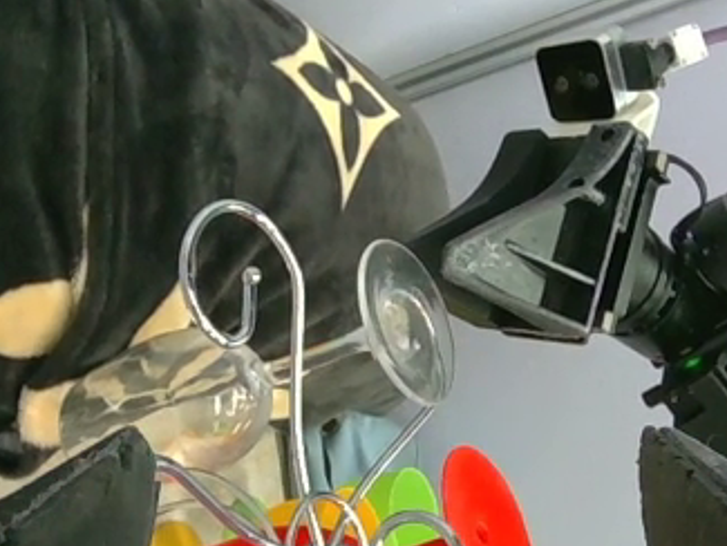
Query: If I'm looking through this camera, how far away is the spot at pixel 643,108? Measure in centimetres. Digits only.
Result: 42.7
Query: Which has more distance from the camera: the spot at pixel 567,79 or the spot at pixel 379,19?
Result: spot at pixel 379,19
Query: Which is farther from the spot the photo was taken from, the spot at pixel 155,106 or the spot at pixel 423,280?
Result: spot at pixel 155,106
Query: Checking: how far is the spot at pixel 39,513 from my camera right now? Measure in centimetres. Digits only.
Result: 10.3
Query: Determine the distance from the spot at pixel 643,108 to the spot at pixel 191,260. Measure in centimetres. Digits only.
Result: 25.6
